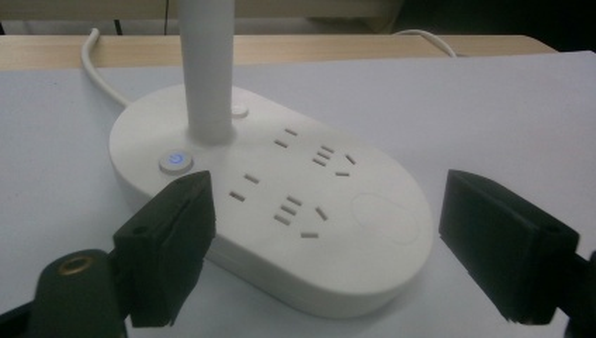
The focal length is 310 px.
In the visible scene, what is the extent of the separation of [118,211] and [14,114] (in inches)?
4.29

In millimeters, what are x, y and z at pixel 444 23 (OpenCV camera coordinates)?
(615, -612, 1270)

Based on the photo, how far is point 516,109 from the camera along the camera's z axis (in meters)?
0.316

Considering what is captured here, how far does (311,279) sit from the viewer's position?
12.3 cm

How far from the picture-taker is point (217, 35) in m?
0.122

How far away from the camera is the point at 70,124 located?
197 mm

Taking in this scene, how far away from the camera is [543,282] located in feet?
0.224

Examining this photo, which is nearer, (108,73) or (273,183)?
(273,183)

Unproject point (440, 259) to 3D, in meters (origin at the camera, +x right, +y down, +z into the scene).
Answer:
(0.082, 0.052, 0.176)

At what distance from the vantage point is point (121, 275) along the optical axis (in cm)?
6.4

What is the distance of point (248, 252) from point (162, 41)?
288 millimetres

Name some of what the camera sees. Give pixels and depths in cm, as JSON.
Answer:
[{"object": "post", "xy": [207, 69], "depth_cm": 13.2}, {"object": "blue-lit button", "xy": [175, 161], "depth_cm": 14.8}]

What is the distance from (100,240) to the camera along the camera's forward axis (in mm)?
149

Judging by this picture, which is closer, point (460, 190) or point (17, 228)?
point (460, 190)

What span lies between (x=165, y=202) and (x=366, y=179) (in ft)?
0.374

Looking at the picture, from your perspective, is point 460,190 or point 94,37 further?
point 94,37

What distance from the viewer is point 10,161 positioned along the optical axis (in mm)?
171

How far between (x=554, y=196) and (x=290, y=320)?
22.6 cm
